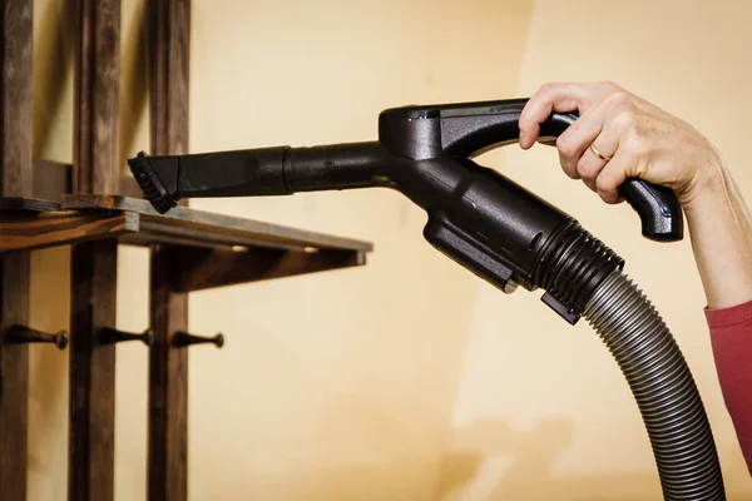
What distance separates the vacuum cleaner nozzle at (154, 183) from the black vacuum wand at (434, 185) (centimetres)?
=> 23.6 centimeters
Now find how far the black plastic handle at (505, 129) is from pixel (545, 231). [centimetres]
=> 8.4 centimeters
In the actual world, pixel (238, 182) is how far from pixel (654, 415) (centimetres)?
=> 37.2 centimeters
